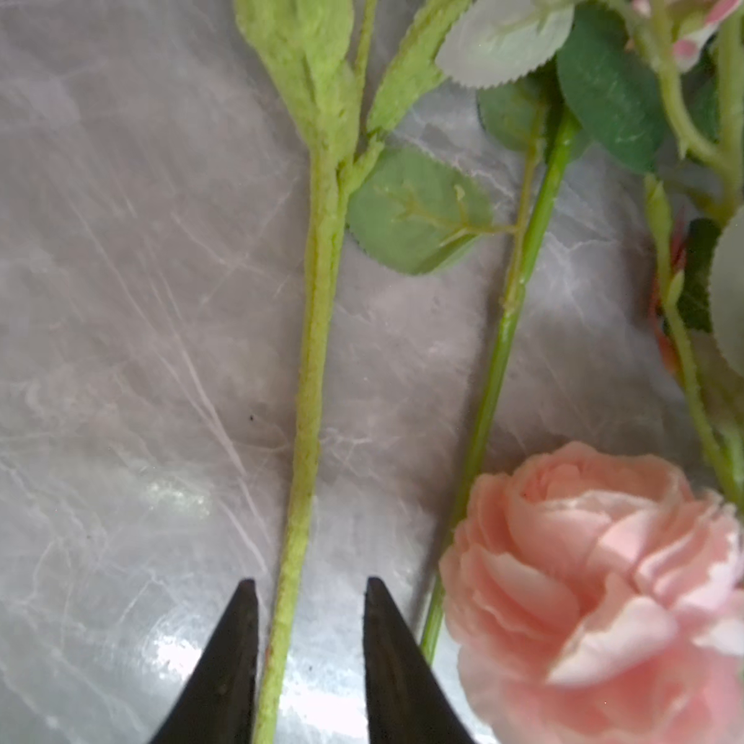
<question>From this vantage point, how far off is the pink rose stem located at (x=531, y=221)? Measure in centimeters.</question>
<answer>About 12.1 centimeters.</answer>
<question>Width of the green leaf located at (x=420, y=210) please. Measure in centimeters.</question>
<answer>3.5 centimeters, roughly.</answer>
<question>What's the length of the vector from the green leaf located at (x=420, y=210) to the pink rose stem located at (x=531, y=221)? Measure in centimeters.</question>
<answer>That's roughly 3.2 centimeters.</answer>
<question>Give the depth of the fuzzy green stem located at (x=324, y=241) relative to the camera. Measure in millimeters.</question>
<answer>Close to 117 millimeters.</answer>
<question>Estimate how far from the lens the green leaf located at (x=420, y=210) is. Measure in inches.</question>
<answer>Roughly 4.8 inches from the viewpoint.</answer>
